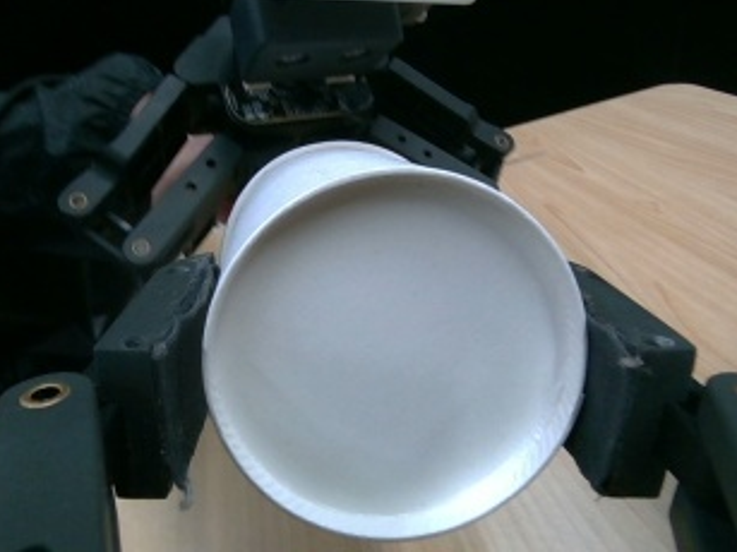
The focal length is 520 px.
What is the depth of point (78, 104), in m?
0.318
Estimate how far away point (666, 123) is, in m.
0.484
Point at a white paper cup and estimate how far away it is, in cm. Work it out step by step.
Location: (394, 354)
Edges: (210, 310), (578, 388)
Apparent size = √((578 - 210)² + (388 - 310)²) = 376 px
Real size ≈ 5.7 cm
Distance = focal length · real size / apparent size = 520 · 5.7 / 376 = 7.9 cm
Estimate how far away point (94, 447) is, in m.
0.057
